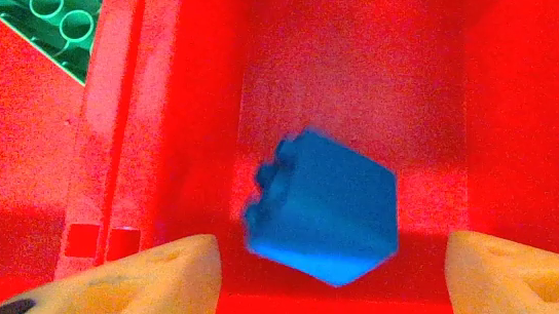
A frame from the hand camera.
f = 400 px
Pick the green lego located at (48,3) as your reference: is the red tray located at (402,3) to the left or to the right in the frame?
Right.
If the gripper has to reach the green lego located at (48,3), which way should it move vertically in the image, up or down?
Up.
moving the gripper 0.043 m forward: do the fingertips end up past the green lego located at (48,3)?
No.
